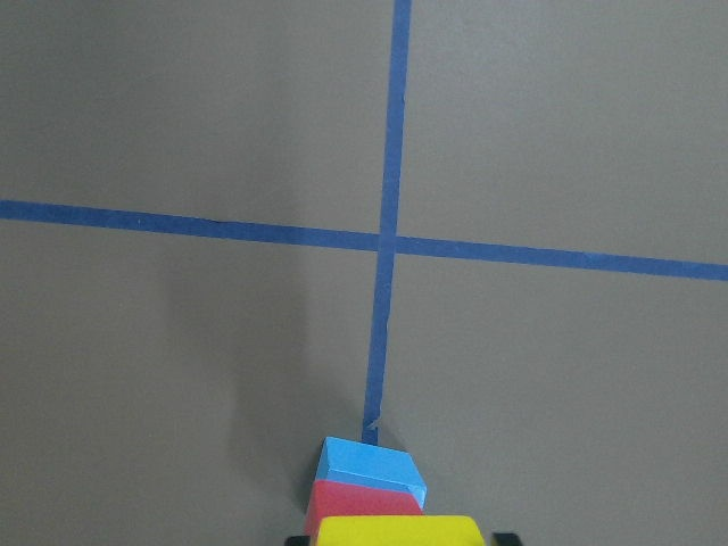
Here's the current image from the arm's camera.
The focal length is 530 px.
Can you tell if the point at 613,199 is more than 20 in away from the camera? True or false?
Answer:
False
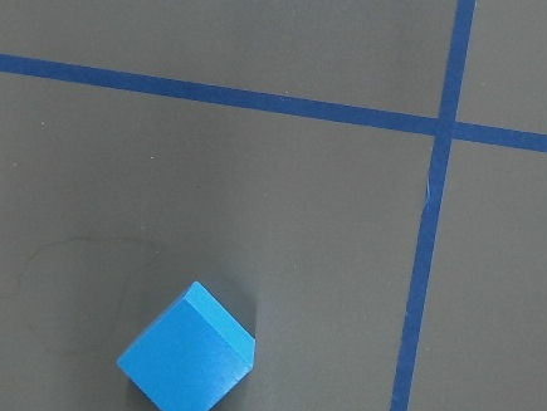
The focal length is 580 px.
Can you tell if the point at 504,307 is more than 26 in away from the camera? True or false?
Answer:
False
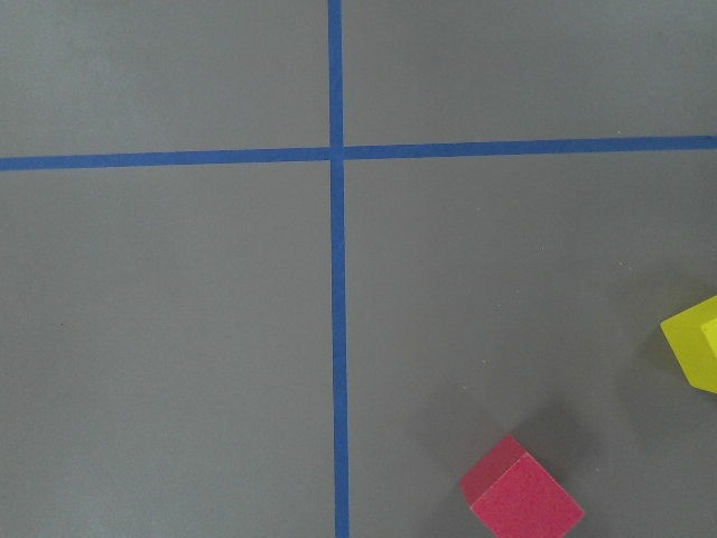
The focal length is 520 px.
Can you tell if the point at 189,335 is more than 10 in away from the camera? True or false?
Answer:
True
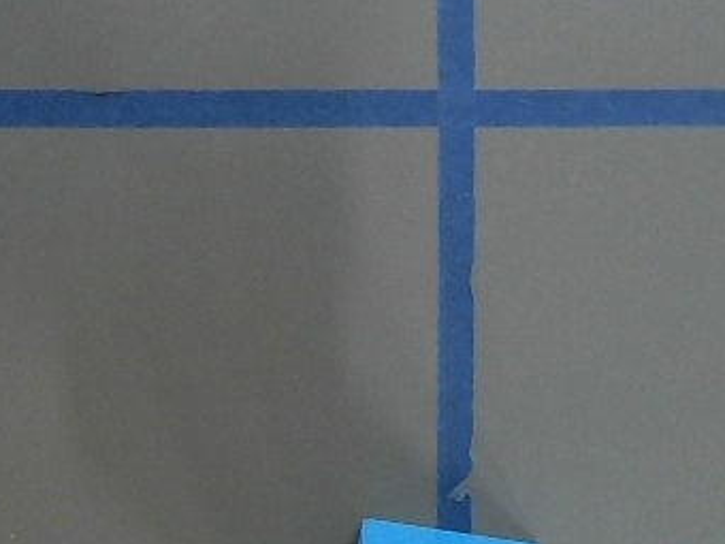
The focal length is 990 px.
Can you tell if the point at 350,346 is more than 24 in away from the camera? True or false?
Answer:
False
